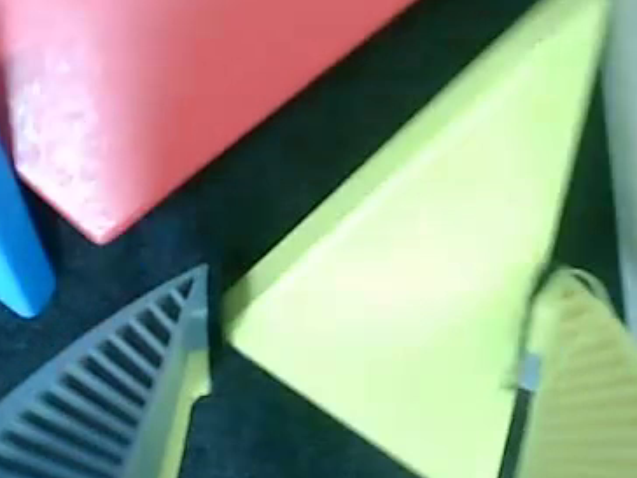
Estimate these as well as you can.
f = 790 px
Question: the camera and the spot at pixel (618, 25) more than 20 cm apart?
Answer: No.

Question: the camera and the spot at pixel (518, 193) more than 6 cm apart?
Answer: Yes.

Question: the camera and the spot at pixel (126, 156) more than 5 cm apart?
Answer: Yes.

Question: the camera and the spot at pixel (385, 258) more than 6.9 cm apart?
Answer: Yes.

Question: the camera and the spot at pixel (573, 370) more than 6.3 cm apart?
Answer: Yes.

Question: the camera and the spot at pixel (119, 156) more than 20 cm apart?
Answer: No.

